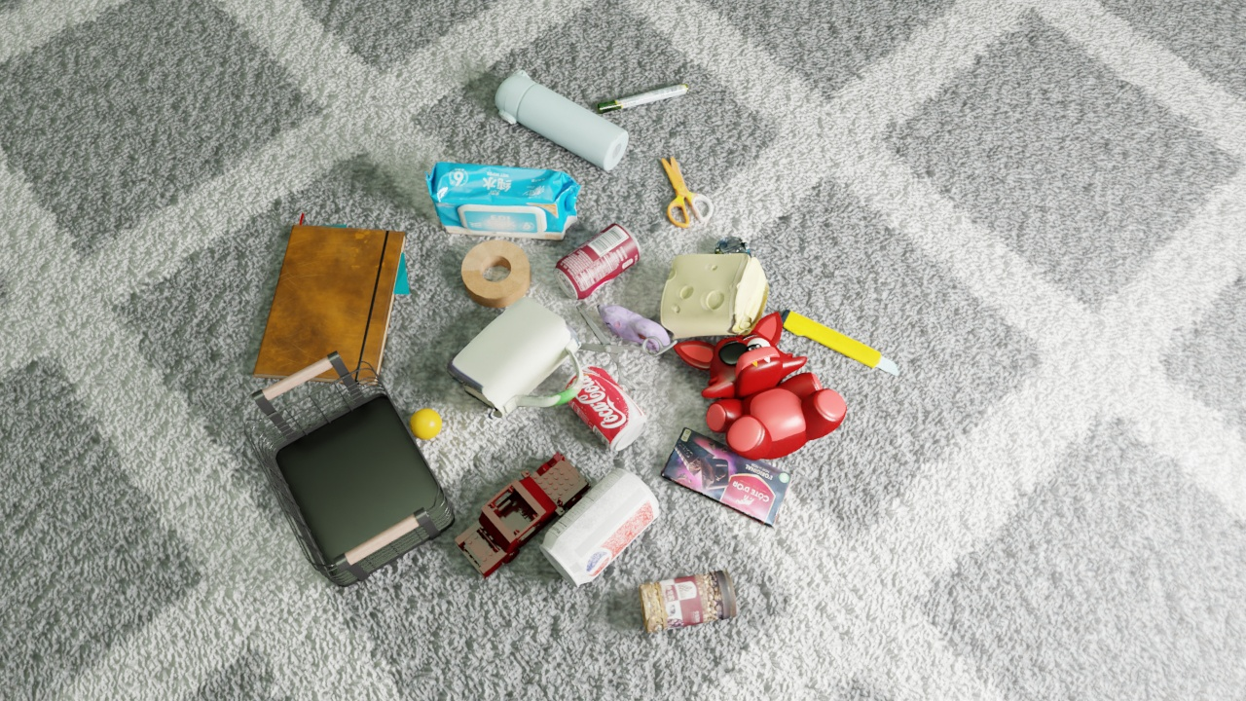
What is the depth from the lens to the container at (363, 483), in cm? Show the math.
Opposite edges: (289, 375), (394, 560)
True size across the view ≈ 25.2 cm
Apparent size = √((394 - 289)² + (560 - 375)²) = 213 px
Focal length ≈ 890 px
Depth = focal length × true size / apparent size = 890 × 25.2 / 213 = 105.3 cm
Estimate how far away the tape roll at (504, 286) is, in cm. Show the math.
Opposite edges: (461, 273), (530, 273)
True size across the view ≈ 9.6 cm
Apparent size = 530 - 461 = 69 px
Depth = focal length × true size / apparent size = 890 × 9.6 / 69 = 123.8 cm
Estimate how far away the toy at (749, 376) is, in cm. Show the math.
Opposite edges: (734, 336), (786, 455)
True size across the view ≈ 16.5 cm
Apparent size = √((786 - 734)² + (455 - 336)²) = 130 px
Depth = focal length × true size / apparent size = 890 × 16.5 / 130 = 113.0 cm
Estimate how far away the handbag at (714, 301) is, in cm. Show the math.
Opposite edges: (661, 296), (767, 296)
True size across the view ≈ 13.9 cm
Apparent size = 767 - 661 = 106 px
Depth = focal length × true size / apparent size = 890 × 13.9 / 106 = 116.7 cm
